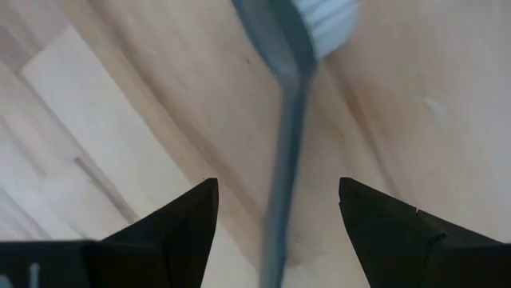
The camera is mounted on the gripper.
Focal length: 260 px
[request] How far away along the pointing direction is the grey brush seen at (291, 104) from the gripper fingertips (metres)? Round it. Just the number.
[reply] 0.03
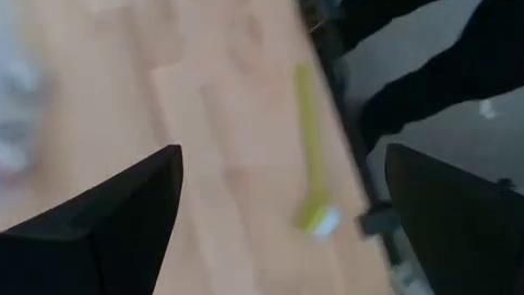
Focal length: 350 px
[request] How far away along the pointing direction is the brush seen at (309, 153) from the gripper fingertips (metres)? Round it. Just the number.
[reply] 0.28
